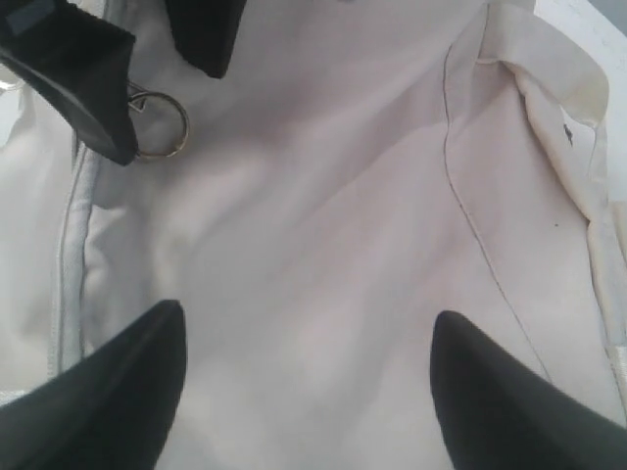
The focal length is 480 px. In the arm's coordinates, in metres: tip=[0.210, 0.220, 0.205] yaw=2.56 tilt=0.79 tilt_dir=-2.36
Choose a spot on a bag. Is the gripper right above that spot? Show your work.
Bag: at (379, 173)
Going straight down, the gripper lands at: (256, 379)
Offset right in the image ~ 0.065 m
Offset up in the image ~ 0.116 m
Image right, in the arm's axes = (cos(yaw), sin(yaw)) = (cos(2.56), sin(2.56)) = (-0.836, 0.549)
Image up, in the arm's axes = (-sin(yaw), cos(yaw)) = (-0.549, -0.836)
Move = offset right * image right + offset up * image up = 0.065 * (-0.836, 0.549) + 0.116 * (-0.549, -0.836) = (-0.118, -0.061) m
New position = tip + move = (0.210, 0.220) + (-0.118, -0.061) = (0.092, 0.159) m
Length of the move = sqrt((-0.118)**2 + (-0.061)**2) = 0.133 m
Lined up (within 0.02 m)? 0.133 >= 0.02, so no
